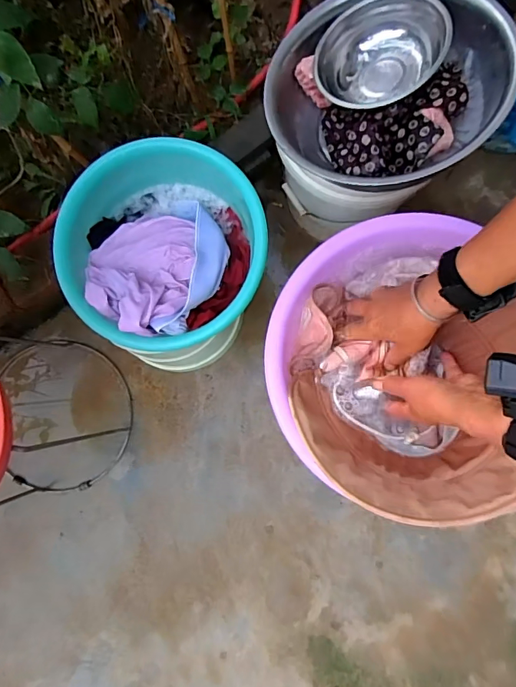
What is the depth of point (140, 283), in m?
0.714
